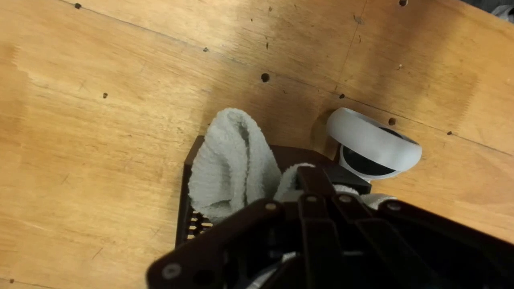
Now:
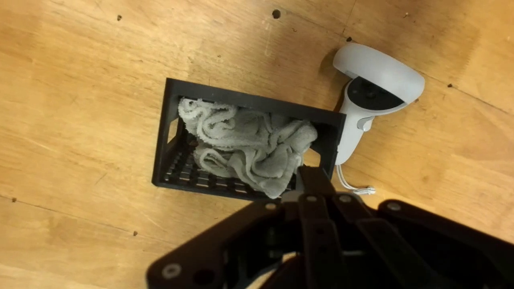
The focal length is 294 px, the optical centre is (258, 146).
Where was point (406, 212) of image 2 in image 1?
on the gripper
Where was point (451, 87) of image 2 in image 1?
[451, 135]
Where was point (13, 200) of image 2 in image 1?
[11, 281]
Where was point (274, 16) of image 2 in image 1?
[263, 79]
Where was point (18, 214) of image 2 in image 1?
out of view
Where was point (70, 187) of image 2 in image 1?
[67, 264]
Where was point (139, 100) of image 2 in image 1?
[131, 174]
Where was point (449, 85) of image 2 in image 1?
[449, 132]
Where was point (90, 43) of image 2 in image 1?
[77, 123]
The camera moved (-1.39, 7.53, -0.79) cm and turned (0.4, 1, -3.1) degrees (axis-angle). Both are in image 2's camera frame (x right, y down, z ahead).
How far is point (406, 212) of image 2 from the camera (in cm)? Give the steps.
In image 1: it moves with the camera, so can't triangulate
Estimated depth ≈ 11.6 cm
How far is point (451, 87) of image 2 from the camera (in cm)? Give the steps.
In image 1: (451, 135)
Lens distortion: small
Without the rotation = (451, 135) rotated by (-0.4, -1, 3.1) degrees = (444, 147)
Shift in y = 147 - 87 = 60 px
Pixels from centre = 147 - 146 = 1 px
Depth = (focal length * move down - pixels from centre * move ahead) / shift = (294 * 7.53 - 1 * (-0.79)) / 60 = (2213.82 - (-0.79)) / 60 = 2214.61 / 60 = 36.9 cm
